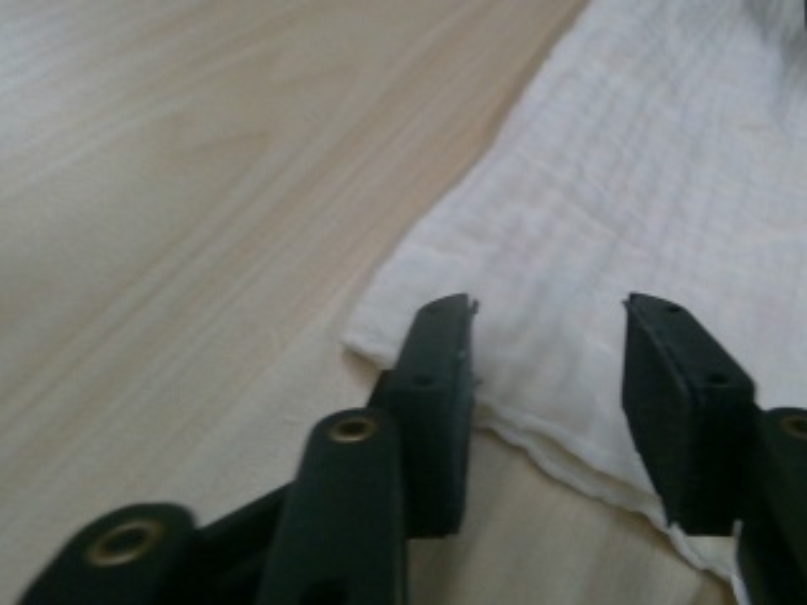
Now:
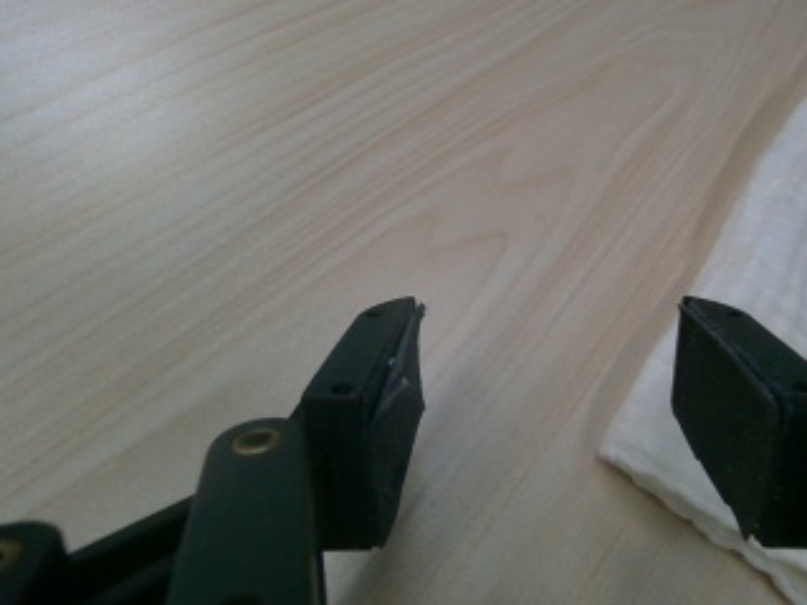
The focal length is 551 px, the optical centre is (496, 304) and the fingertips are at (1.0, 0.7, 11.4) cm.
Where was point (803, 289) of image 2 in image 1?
[581, 161]
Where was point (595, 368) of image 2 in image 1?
[351, 259]
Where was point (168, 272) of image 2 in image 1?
out of view
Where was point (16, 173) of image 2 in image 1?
out of view
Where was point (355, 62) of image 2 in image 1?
out of view
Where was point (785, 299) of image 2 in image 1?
[559, 171]
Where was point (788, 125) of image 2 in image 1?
[590, 5]
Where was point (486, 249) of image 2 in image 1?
[243, 149]
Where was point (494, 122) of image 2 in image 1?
[270, 23]
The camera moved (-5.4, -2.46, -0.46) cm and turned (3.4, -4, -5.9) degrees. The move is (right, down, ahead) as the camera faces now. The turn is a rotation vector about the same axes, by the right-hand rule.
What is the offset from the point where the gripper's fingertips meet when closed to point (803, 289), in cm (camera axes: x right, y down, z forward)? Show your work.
Same point in image 1: (581, 161)
Lens distortion: small
With the camera's turn undone = (581, 161) rotated by (-3.4, 4, 5.9) degrees = (632, 205)
Shift in x = 632 − 803 = -171 px
Pixels from centre = 632 − 496 = 136 px
Depth = (focal length × move right − pixels from centre × move ahead) ÷ shift = (551 × (-5.4) − 136 × (-0.46)) ÷ (-171) = (-2975.4 − (-62.56)) ÷ (-171) = -2912.84 ÷ (-171) = 17.0 cm
Right of the camera = (x − centre x) × depth ÷ focal length = (803 − 496) × 17.0 ÷ 551 = 9.5 cm
Down from the camera = (y − centre y) × depth ÷ focal length = (289 − 304) × 17.0 ÷ 551 = -0.5 cm
Offset = (right, down, depth) − fingertips = (9.5, -0.5, 17.0) − (1.0, 0.7, 11.4) = (8.5, -1.2, 5.6) cm
Between the fingers? no
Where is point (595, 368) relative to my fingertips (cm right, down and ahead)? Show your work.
Same point in image 1: (351, 259)
Lens distortion: small
With the camera's turn undone = (351, 259) rotated by (-3.4, 4, 5.9) degrees = (395, 280)
Shift in x = 395 − 595 = -200 px
Pixels from centre = 395 − 496 = -101 px
Depth = (focal length × move right − pixels from centre × move ahead) ÷ shift = (551 × (-5.4) − (-101) × (-0.46)) ÷ (-200) = (-2975.4 − 46.46) ÷ (-200) = -3021.86 ÷ (-200) = 15.1 cm
Right of the camera = (x − centre x) × depth ÷ focal length = (595 − 496) × 15.1 ÷ 551 = 2.7 cm
Down from the camera = (y − centre y) × depth ÷ focal length = (368 − 304) × 15.1 ÷ 551 = 1.8 cm
Offset = (right, down, depth) − fingertips = (2.7, 1.8, 15.1) − (1.0, 0.7, 11.4) = (1.7, 1.1, 3.7) cm
Between the fingers? no
